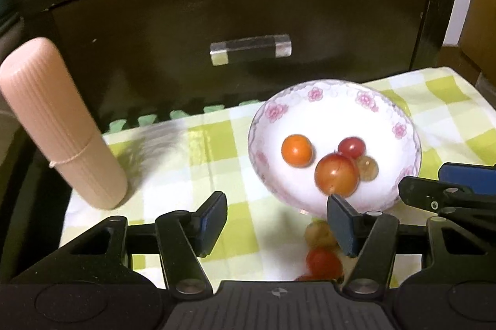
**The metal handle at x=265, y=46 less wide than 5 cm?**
yes

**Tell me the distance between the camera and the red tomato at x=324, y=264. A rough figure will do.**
23 cm

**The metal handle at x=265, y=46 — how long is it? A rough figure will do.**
9 cm

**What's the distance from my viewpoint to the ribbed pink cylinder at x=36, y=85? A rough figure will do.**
16 cm

